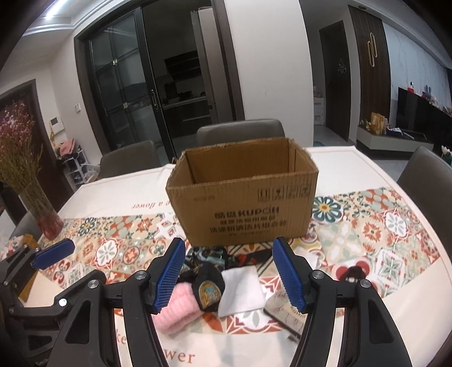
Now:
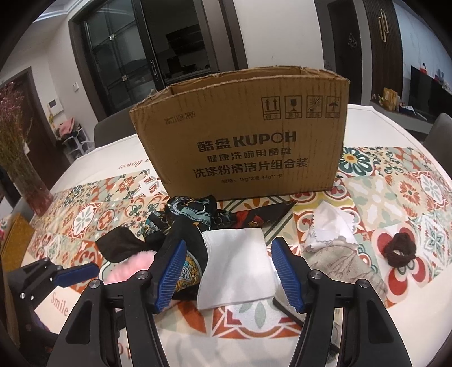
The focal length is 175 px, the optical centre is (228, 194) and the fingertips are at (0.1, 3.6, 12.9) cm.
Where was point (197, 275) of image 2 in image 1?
[218, 296]
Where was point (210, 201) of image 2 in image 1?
[223, 251]
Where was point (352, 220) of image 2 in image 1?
[317, 259]
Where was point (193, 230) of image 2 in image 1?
[214, 270]
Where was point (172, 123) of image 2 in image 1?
[198, 201]
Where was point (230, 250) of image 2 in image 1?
[237, 281]
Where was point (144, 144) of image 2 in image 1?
[175, 209]
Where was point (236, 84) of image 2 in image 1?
[242, 182]
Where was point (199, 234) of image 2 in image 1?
[219, 273]
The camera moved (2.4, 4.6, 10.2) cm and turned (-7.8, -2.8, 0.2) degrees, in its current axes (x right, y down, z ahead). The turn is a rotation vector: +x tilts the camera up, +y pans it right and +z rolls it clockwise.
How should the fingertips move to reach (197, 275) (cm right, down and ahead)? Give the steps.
In image 1: (218, 296)
Lens distortion: too large to triangulate
Depth ≈ 13.2 cm
Right of the camera ≈ -2.6 cm
Down from the camera ≈ 6.8 cm
From the fingertips = (right, down, depth) − fingertips = (-2.6, 6.8, 13.2) − (0.1, 3.6, 12.9) = (-2.7, 3.2, 0.3) cm
Between the fingers? no
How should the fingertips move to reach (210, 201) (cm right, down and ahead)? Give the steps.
In image 1: (223, 251)
Lens distortion: too large to triangulate
Depth ≈ 17.2 cm
Right of the camera = (x − centre x) × depth / focal length = (210 − 228) × 17.2 / 175 = -1.8 cm
Down from the camera = (y − centre y) × depth / focal length = (201 − 194) × 17.2 / 175 = 0.7 cm
From the fingertips = (right, down, depth) − fingertips = (-1.8, 0.7, 17.2) − (0.1, 3.6, 12.9) = (-1.9, -2.9, 4.3) cm
Between the fingers? no
